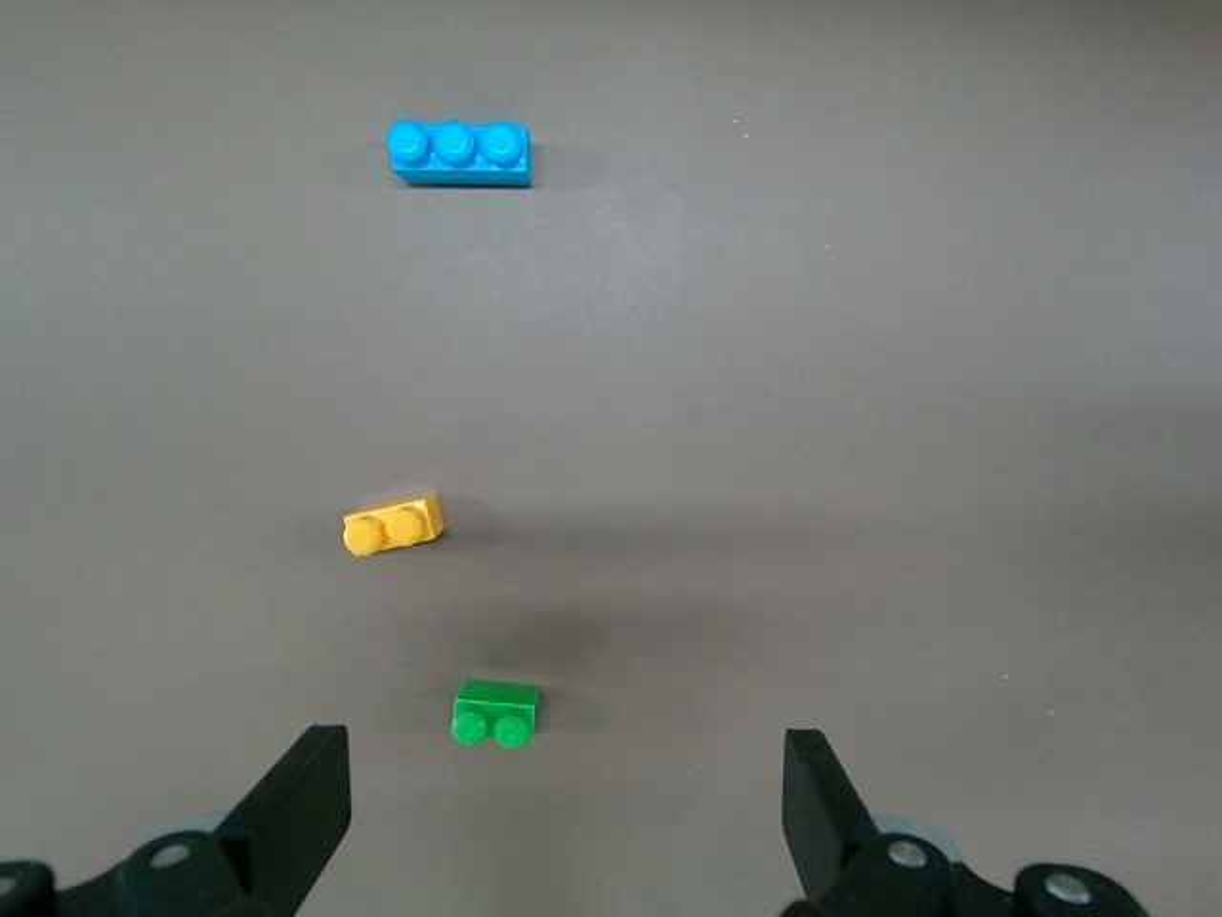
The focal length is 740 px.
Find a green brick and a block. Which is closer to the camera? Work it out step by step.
Green brick: pixel (499, 711), depth ~ 56.4 cm
Block: pixel (455, 151), depth ~ 50.1 cm
Comparison: 50.1 < 56.4
Closer: block
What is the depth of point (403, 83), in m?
0.54
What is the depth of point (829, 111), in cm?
54.6
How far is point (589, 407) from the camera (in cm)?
57.5
